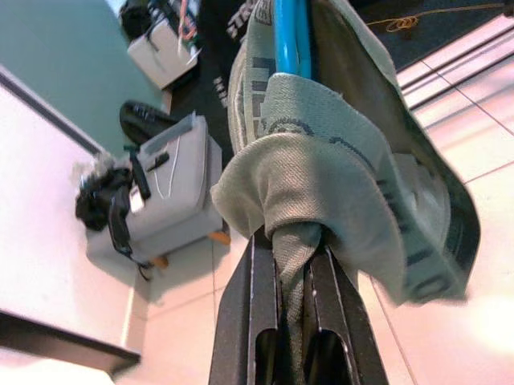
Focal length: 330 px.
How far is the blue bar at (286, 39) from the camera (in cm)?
11.3
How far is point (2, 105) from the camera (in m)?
1.061
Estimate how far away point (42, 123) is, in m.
1.171
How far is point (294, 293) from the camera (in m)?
0.078
